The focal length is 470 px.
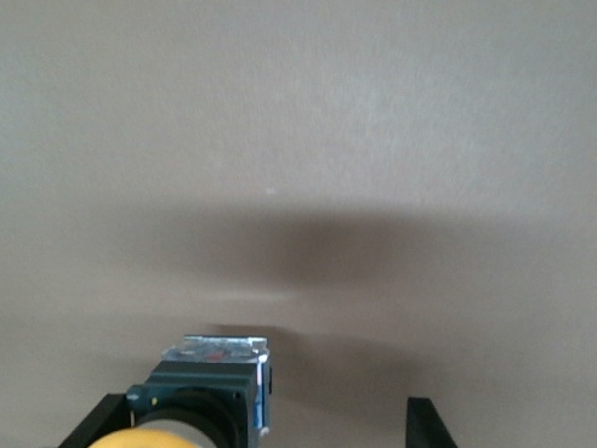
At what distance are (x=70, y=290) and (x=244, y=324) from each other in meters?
0.08

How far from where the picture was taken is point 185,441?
113 mm

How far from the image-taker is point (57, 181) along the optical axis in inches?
8.02

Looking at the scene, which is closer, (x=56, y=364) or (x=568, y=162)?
(x=568, y=162)

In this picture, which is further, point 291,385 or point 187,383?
point 291,385

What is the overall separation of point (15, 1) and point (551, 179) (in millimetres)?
231

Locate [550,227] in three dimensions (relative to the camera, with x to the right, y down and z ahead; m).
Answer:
(0.099, 0.001, 0.183)

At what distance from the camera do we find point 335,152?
19.0 cm

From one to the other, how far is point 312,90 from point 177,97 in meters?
0.06

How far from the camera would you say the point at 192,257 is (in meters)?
0.20

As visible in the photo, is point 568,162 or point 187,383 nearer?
point 187,383

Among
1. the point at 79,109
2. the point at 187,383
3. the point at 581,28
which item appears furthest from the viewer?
the point at 79,109

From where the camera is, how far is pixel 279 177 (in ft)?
0.63

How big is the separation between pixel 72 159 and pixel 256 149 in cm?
8.1

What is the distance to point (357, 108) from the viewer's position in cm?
18.7

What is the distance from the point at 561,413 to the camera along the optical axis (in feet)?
0.61

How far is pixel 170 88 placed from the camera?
7.68 inches

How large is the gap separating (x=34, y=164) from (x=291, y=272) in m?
0.12

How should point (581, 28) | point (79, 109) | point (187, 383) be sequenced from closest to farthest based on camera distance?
point (187, 383), point (581, 28), point (79, 109)

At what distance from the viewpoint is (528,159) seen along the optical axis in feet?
0.59

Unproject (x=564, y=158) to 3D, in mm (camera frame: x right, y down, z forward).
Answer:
(103, -25, 180)

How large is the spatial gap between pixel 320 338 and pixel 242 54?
0.12 m

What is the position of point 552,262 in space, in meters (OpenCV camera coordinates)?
(0.101, 0.015, 0.183)
